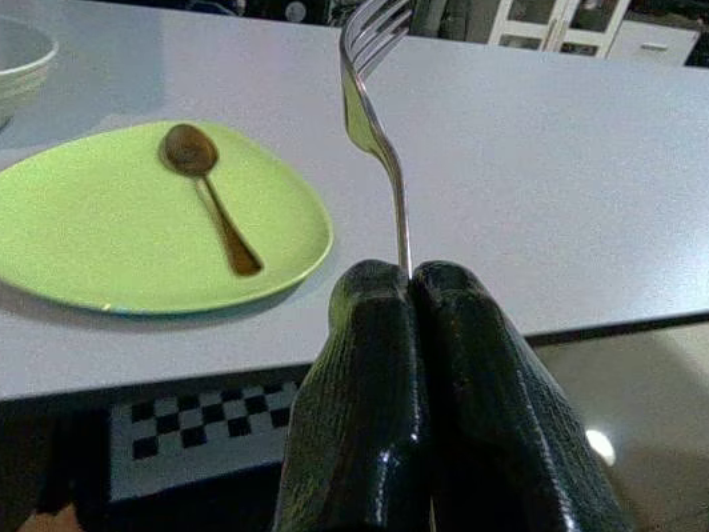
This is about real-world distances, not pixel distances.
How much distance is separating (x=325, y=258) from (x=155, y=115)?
0.243 metres

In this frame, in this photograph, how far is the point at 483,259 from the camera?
1.269 ft

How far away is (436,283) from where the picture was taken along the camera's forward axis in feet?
0.289

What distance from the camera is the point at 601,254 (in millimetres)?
422

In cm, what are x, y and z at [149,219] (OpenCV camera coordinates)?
(-13.3, -3.0, 35.2)

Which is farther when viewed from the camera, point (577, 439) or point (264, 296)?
point (264, 296)

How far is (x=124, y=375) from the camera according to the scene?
0.261 meters

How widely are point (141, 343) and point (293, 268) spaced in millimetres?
94

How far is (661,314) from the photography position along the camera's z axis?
0.372 meters

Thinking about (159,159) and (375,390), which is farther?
(159,159)

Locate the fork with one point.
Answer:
[360, 119]

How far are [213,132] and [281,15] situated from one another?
74.6 centimetres

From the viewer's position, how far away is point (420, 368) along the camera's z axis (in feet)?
0.220

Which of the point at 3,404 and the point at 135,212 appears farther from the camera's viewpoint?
the point at 135,212

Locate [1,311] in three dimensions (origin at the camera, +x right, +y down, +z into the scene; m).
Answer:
(-0.180, 0.023, 0.279)

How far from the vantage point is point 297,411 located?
0.222 ft

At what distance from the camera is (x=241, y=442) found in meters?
0.737

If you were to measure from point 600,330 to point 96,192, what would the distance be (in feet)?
1.143
